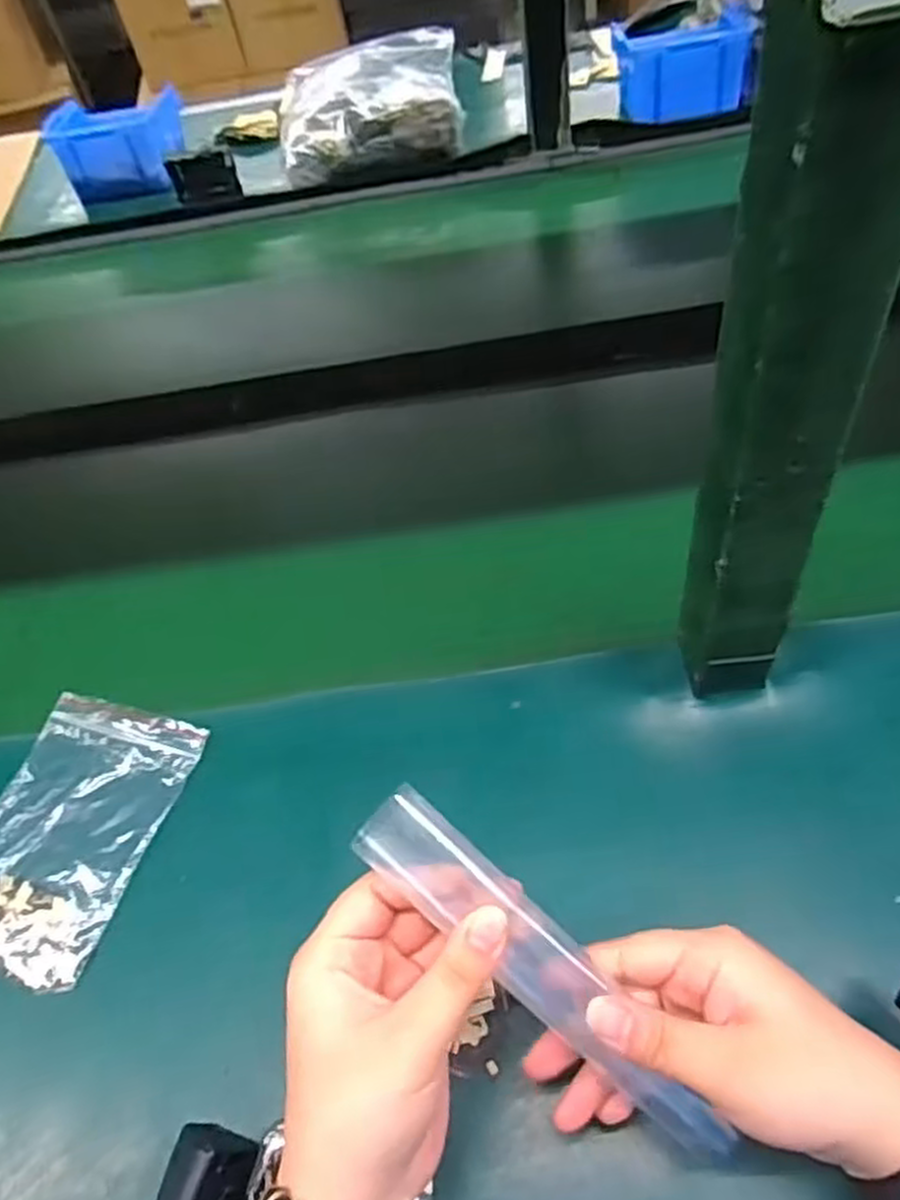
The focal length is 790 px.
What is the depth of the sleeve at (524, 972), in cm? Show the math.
Edge pixels: (373, 811), (738, 1146)
Real size ≈ 18.5 cm
Apparent size = √((738 − 373)² + (1146 − 811)²) = 495 px
Distance from the camera = focal length × real size ÷ apparent size = 790 × 18.5 ÷ 495 = 29.5 cm
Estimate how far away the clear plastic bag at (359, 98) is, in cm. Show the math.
Edge pixels: (279, 137), (461, 101)
Real size ≈ 20.1 cm
Apparent size = √((461 − 279)² + (137 − 101)²) = 186 px
Distance from the camera = focal length × real size ÷ apparent size = 790 × 20.1 ÷ 186 = 85.4 cm
